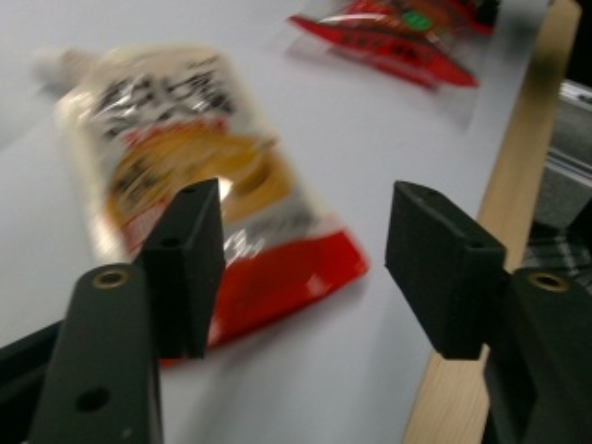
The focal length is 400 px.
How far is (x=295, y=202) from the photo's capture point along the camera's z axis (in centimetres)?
16.1

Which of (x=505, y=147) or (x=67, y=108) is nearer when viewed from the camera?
(x=67, y=108)

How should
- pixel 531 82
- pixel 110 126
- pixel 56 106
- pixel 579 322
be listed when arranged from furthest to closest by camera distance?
1. pixel 531 82
2. pixel 56 106
3. pixel 110 126
4. pixel 579 322

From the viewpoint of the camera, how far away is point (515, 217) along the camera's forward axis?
20.2 centimetres

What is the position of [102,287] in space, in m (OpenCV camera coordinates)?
(-0.035, 0.012, 0.070)

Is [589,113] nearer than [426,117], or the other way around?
[426,117]

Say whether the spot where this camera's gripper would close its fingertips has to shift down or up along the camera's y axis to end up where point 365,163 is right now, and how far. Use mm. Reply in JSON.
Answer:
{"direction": "up", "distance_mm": 31}

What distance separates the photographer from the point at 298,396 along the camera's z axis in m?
0.135

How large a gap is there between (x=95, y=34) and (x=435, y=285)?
0.232 m

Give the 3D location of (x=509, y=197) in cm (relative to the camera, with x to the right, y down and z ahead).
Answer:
(10.9, -1.3, 21.0)

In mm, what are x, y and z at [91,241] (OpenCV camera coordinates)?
(-80, 8, 153)

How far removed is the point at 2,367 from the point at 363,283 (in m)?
0.126

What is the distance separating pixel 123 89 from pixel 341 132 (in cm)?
10.8

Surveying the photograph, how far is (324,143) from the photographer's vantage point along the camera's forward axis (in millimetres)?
205

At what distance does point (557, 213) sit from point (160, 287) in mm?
1293

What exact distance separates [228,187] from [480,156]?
0.475 ft

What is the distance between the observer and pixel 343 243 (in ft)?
0.515

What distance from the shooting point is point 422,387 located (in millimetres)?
145

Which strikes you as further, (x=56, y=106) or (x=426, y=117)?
(x=426, y=117)

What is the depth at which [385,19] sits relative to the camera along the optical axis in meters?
0.234

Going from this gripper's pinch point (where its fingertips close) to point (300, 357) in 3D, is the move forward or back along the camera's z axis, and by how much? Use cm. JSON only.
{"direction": "forward", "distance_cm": 3.1}

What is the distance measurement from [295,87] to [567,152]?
1.379 metres

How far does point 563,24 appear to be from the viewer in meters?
0.341

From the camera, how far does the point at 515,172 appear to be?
22.1 centimetres

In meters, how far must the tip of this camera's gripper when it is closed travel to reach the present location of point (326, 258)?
0.040

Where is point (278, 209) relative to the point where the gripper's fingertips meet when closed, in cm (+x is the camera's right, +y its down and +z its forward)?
(-1.2, -0.7, 4.1)

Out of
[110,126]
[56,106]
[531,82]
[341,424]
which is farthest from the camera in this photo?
[531,82]
